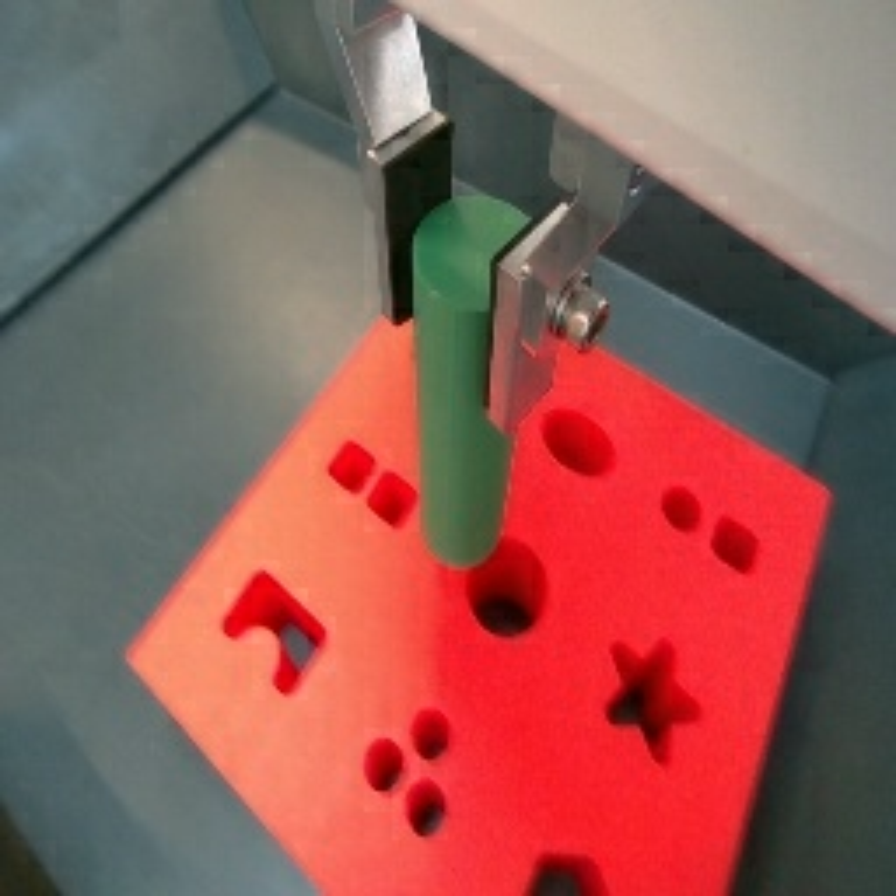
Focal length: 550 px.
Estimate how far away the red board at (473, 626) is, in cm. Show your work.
Real size ~ 25.0 cm
Edge pixels: (199, 555), (775, 704)
Size in pixels = sqrt((775 - 199)**2 + (704 - 555)**2) = 595 px
Distance = focal length * real size / size in pixels = 550 * 25.0 / 595 = 23.1 cm
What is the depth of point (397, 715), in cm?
21.8
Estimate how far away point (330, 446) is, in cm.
27.5
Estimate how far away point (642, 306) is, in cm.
37.7
